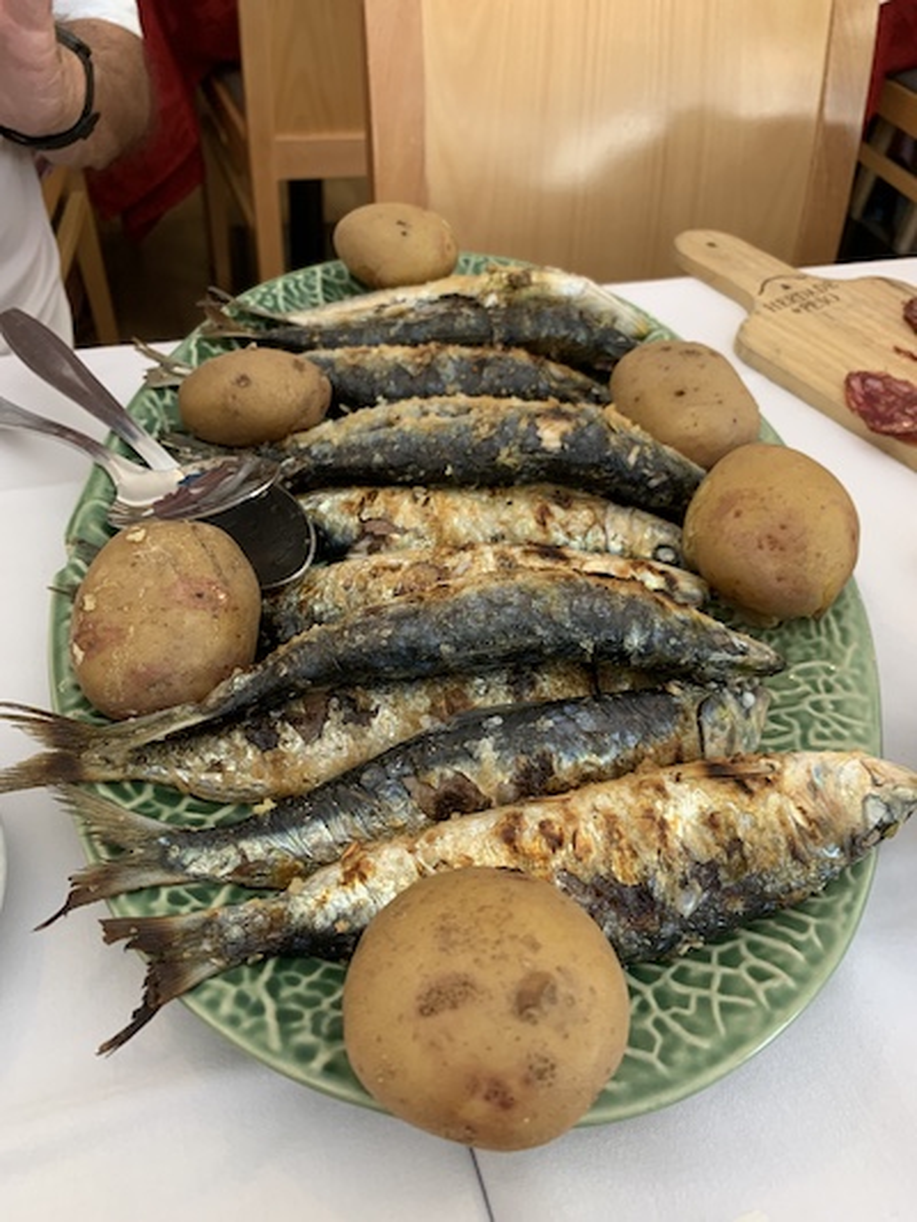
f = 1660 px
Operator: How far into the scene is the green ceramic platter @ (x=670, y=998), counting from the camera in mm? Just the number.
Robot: 447
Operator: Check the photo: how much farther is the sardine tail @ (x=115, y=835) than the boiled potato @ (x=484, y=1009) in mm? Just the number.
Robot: 82
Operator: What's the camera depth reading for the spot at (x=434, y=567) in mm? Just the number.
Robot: 556
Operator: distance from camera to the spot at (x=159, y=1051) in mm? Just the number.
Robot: 454
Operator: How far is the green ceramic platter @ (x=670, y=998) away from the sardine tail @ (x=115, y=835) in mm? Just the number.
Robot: 162
